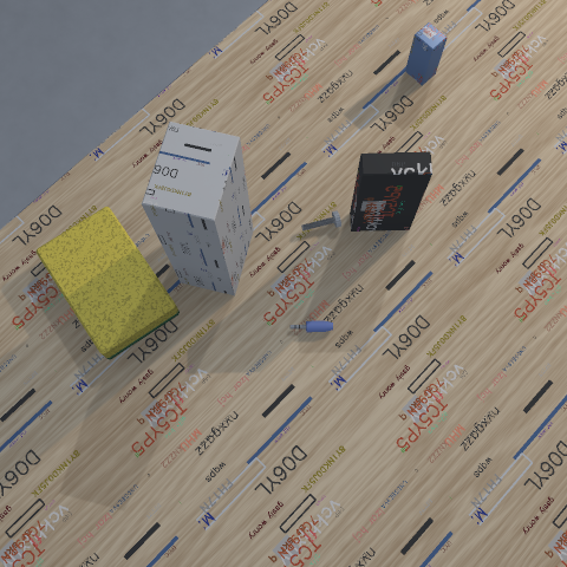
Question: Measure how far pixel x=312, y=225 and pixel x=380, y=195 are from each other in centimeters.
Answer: 8.5 cm

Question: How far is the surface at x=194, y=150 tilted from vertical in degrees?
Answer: 90 deg

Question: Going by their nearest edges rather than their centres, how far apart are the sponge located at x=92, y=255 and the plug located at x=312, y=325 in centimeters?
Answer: 9.6 cm

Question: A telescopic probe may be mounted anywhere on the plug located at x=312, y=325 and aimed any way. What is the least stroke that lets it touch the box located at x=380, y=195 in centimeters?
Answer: 8.7 cm

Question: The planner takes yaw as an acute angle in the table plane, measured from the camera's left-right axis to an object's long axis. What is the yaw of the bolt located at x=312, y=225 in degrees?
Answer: 15 deg

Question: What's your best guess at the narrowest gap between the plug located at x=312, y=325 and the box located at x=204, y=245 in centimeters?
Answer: 5.5 cm

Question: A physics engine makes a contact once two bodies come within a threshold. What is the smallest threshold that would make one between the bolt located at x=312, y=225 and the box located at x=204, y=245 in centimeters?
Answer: 4.3 cm

